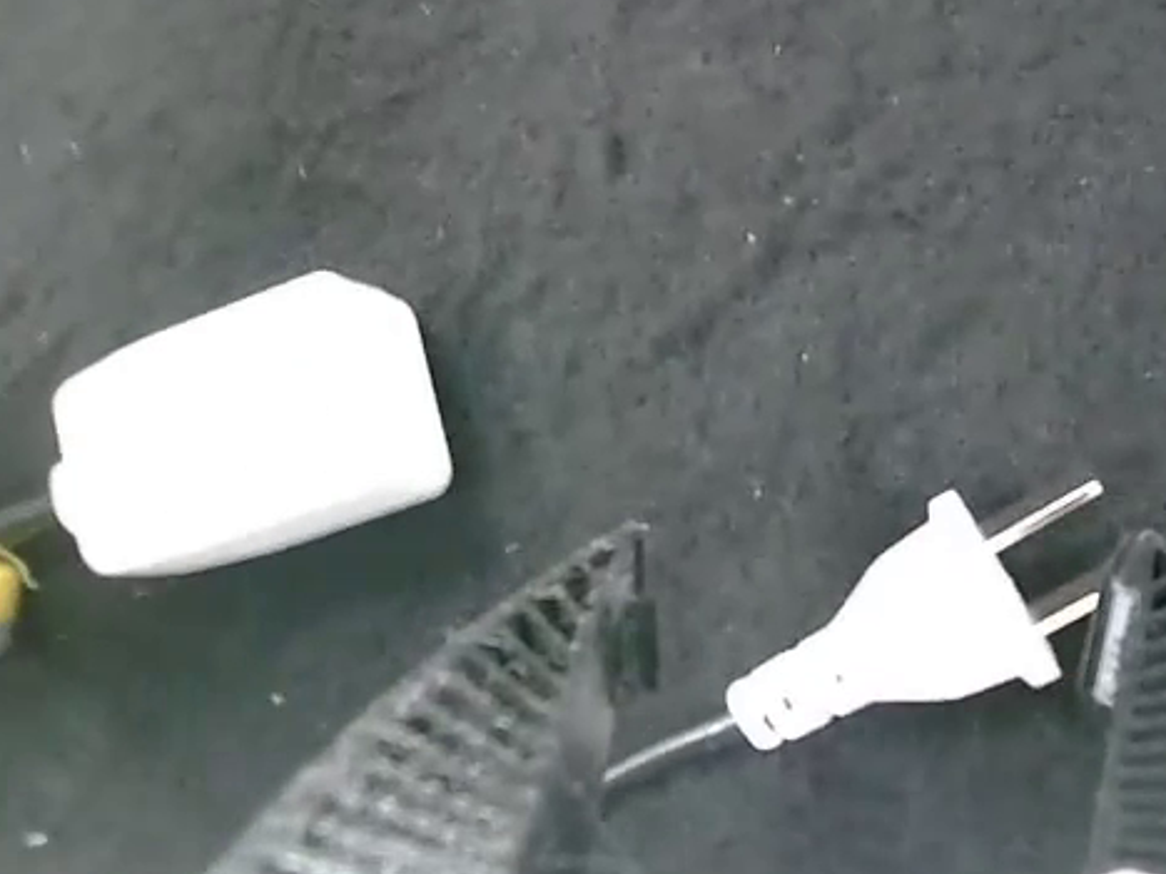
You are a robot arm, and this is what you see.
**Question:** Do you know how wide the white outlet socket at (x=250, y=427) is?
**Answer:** 0.03 m

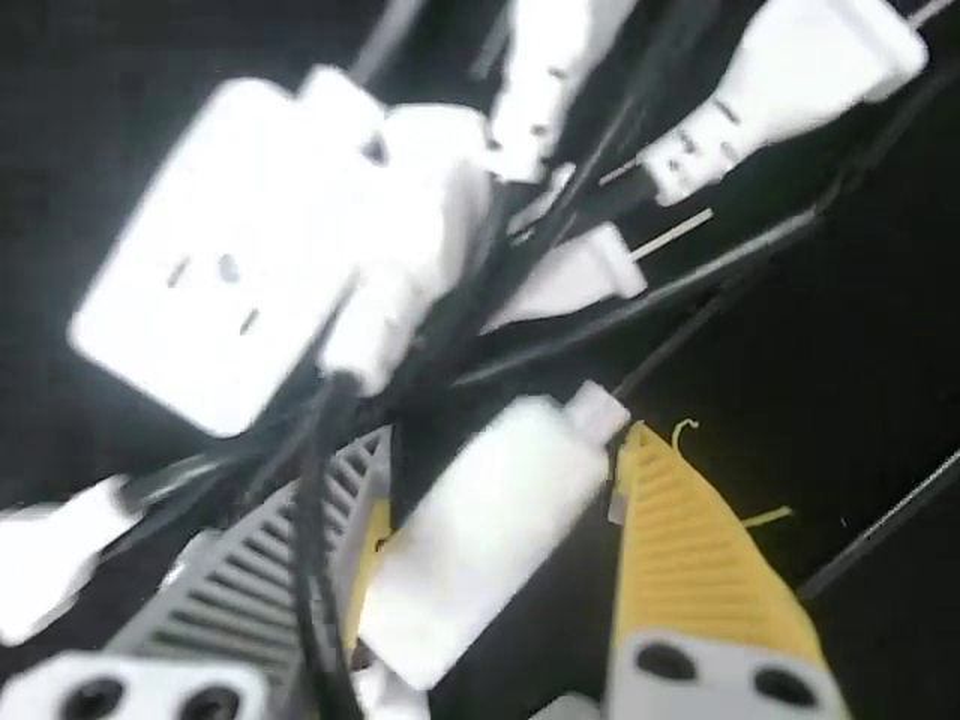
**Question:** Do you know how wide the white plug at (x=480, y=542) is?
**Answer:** 0.02 m

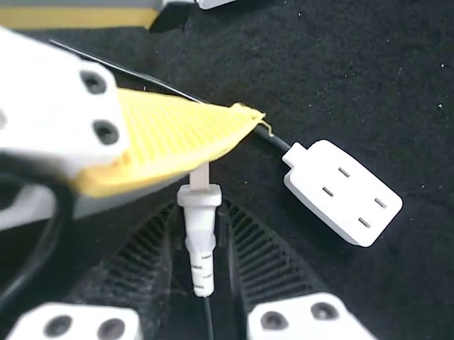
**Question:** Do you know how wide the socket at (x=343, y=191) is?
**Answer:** 0.03 m

